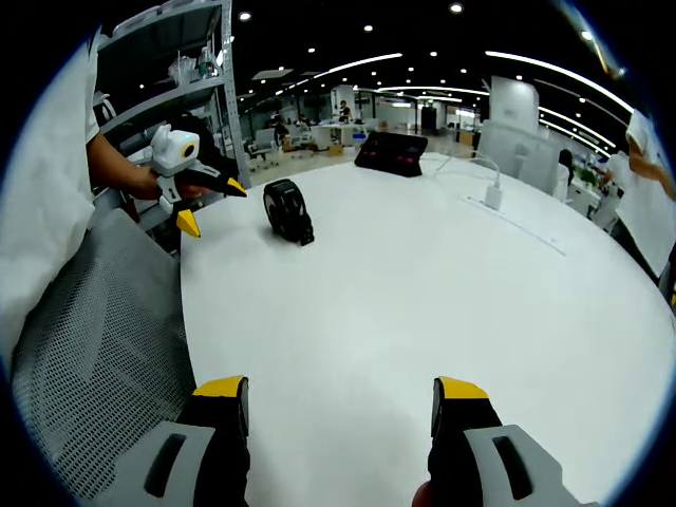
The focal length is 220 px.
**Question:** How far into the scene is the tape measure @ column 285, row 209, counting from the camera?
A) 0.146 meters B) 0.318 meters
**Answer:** B) 0.318 meters

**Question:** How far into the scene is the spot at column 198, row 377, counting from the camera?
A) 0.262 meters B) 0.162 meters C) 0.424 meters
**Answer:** B) 0.162 meters

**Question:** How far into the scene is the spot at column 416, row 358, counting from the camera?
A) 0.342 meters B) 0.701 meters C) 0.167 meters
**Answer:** C) 0.167 meters

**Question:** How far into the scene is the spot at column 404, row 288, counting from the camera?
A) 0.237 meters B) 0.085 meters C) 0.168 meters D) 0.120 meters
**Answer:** A) 0.237 meters

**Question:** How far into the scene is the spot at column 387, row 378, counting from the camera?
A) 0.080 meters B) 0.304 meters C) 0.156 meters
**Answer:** C) 0.156 meters

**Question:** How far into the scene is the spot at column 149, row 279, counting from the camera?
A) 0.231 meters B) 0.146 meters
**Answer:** A) 0.231 meters

